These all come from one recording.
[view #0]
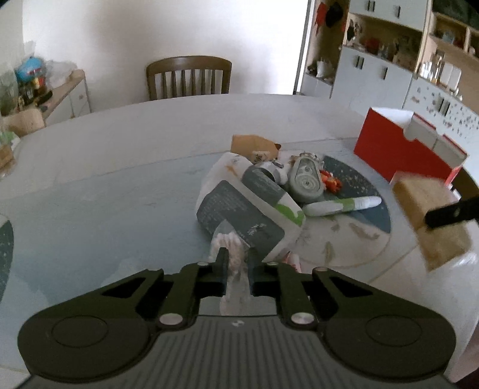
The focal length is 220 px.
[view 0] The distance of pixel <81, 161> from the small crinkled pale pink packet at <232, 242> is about 365 mm.
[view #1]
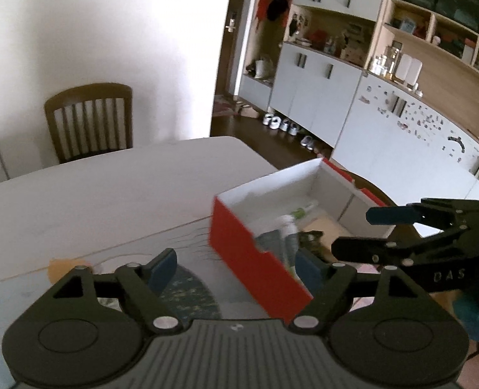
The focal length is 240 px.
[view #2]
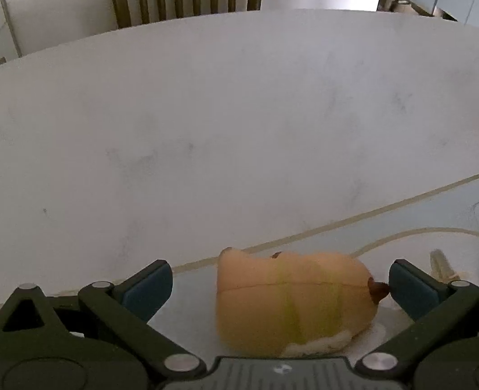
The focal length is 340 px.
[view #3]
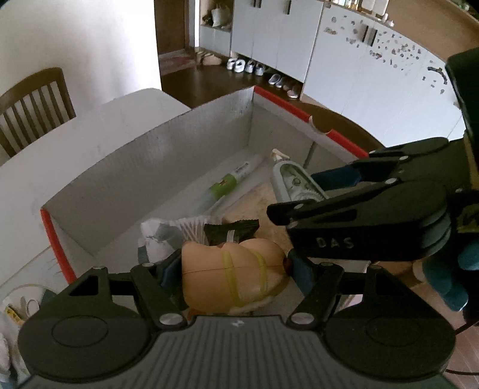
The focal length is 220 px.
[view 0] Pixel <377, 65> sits 1662 mm from the camera.
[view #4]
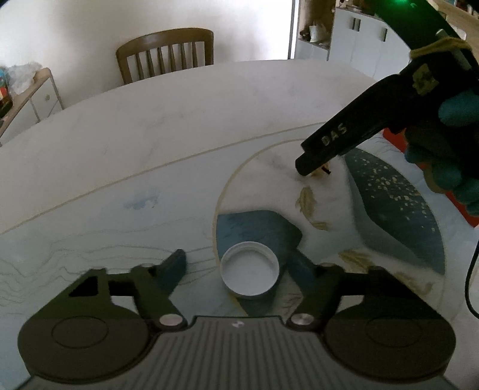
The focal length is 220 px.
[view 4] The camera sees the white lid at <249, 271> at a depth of 150 mm.
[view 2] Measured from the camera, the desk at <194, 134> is 244 mm away.
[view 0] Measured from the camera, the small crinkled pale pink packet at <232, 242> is 151 mm away.
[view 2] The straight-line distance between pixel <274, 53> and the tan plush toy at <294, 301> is 257 mm.
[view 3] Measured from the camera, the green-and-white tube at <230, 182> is 280 mm away.
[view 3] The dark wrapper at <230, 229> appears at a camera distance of 219 mm.
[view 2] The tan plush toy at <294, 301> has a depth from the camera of 126 mm.
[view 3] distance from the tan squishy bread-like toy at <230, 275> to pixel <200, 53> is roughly 2779 mm
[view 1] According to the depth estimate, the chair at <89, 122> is 990 mm from the camera.
